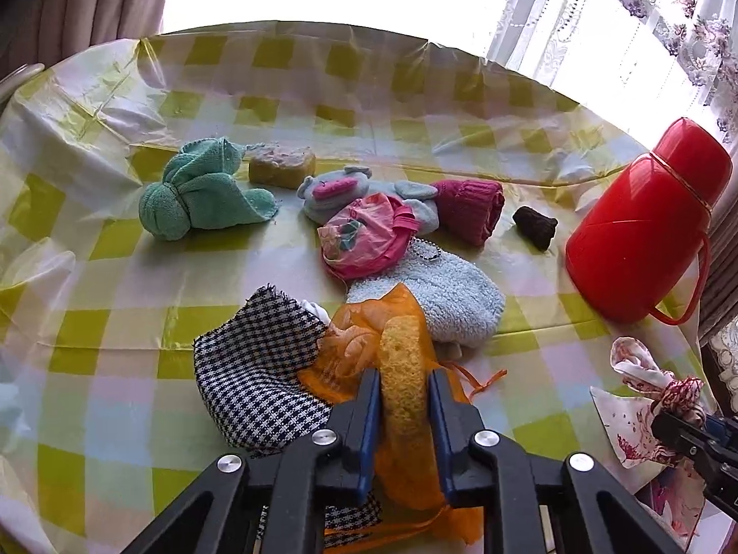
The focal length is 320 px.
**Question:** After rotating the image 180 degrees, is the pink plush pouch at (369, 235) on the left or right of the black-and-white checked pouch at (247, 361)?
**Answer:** left

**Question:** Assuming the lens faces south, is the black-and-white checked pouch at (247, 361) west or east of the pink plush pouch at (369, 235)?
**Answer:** east

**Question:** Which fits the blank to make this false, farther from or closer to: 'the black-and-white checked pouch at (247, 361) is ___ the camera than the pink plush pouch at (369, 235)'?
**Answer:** farther from

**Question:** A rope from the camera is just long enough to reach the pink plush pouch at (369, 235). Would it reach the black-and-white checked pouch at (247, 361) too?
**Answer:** yes

